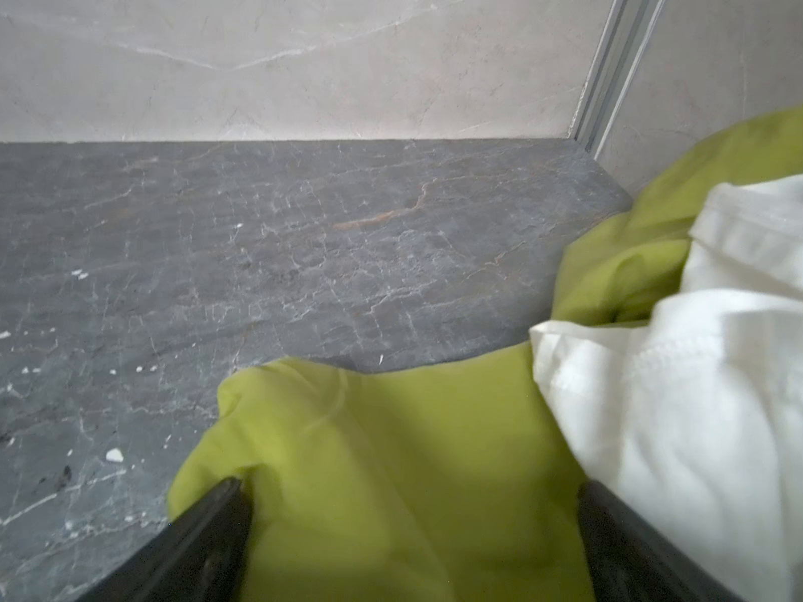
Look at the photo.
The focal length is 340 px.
Horizontal and vertical move so the jaws point at the white cloth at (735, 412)? -> right: 82 mm and up: 26 mm
If I'm looking through this camera, how far away is the white cloth? -> approx. 84 mm
